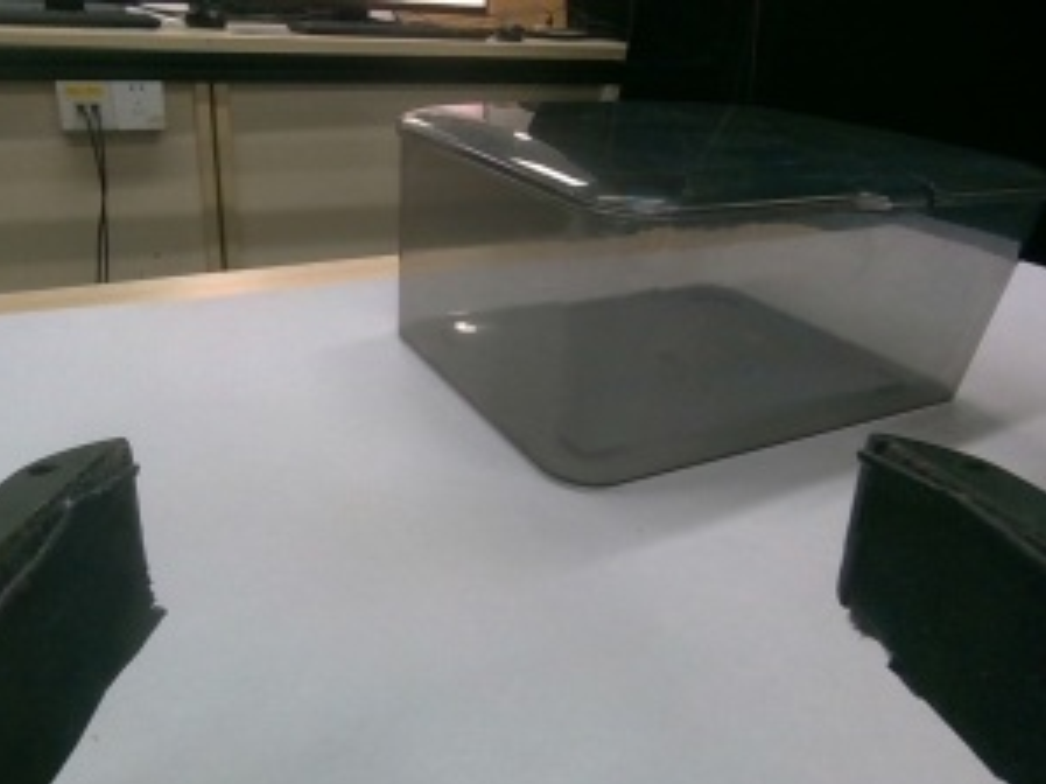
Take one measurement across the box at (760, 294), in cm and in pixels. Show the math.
Real span ~ 25.2 cm
Opposite edges: (400, 294), (998, 294)
Span in the image = 998 - 400 = 598 px
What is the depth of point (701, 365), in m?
0.26
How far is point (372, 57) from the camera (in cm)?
111.7
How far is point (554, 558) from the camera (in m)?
0.24
